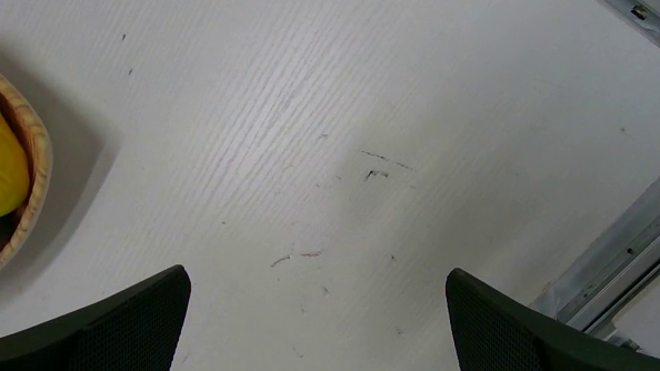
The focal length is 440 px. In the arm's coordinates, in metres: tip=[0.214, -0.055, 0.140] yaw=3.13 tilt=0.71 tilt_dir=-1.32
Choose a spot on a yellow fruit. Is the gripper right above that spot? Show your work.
Yellow fruit: at (5, 181)
Spot straight below the gripper: (370, 215)
Gap right in the picture ≈ -0.224 m
Gap up in the picture ≈ 0.020 m
Picture right, in the arm's axes = (cos(yaw), sin(yaw)) = (cos(3.13), sin(3.13)) = (-1.000, 0.012)
Picture up, in the arm's axes = (-sin(yaw), cos(yaw)) = (-0.012, -1.000)
Move = gap right × picture right + gap up × picture up = -0.224 × (-1.000, 0.012) + 0.020 × (-0.012, -1.000) = (0.224, -0.023) m
Goal = tip + move = (0.214, -0.055) + (0.224, -0.023) = (0.438, -0.078) m
Distance to move = √(0.224² + (-0.023)²) = 0.225 m
Lined up (within 0.02 m)? 0.225 ≥ 0.02, so no
